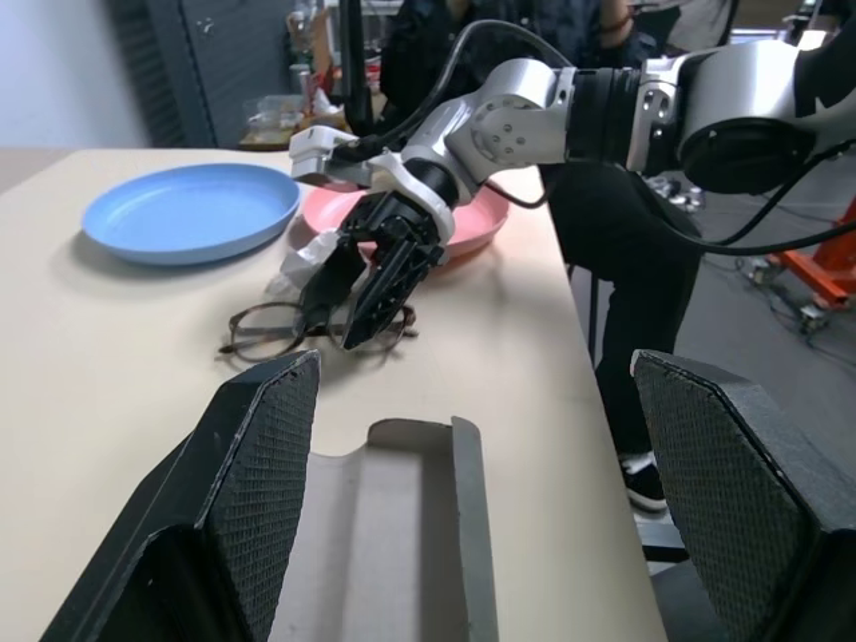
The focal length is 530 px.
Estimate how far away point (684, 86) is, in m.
0.321
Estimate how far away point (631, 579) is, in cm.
23.0
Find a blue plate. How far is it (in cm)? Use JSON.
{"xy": [197, 213], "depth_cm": 52.8}
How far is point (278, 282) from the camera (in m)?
0.398
